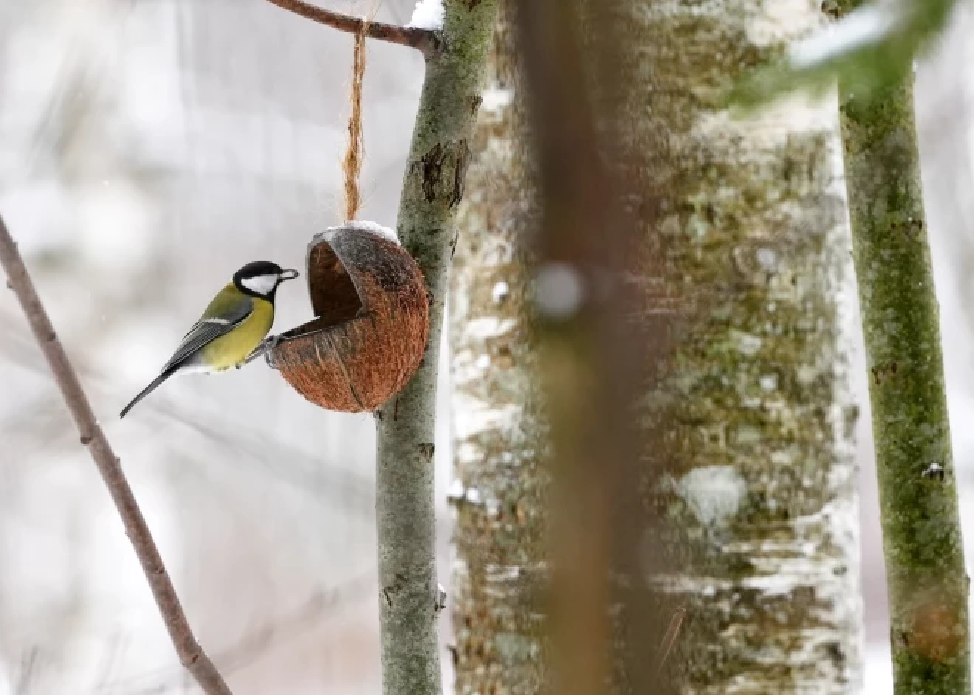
Prompt: Okay, and how long is the coconut shell feeder?
Options: 211 mm | 457 mm | 97 mm
Response: 97 mm

Prompt: Okay, and how long is the loop of string?
Options: 65 mm | 109 mm
Response: 109 mm

Prompt: Tell me the distance from the viewpoint to the loop of string.
Options: 883 mm | 441 mm | 220 mm
Response: 883 mm

Prompt: What does the loop of string measure across? Answer in millimeters.
Response: 6 mm.

